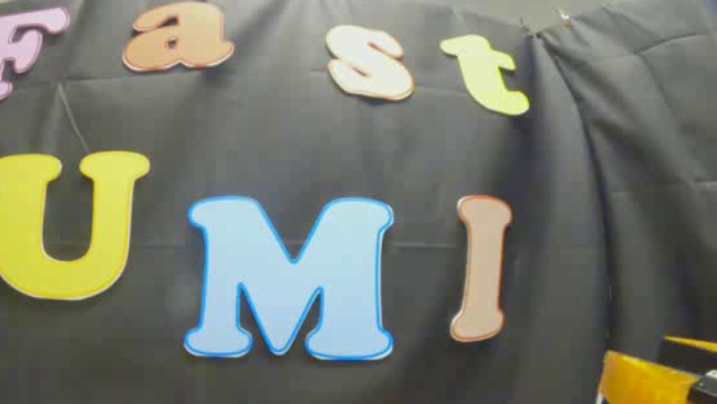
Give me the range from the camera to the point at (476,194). 36.9 inches
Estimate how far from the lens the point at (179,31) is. 31.3 inches
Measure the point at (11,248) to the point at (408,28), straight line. 43.4 inches
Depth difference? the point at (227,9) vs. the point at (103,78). 5.7 inches
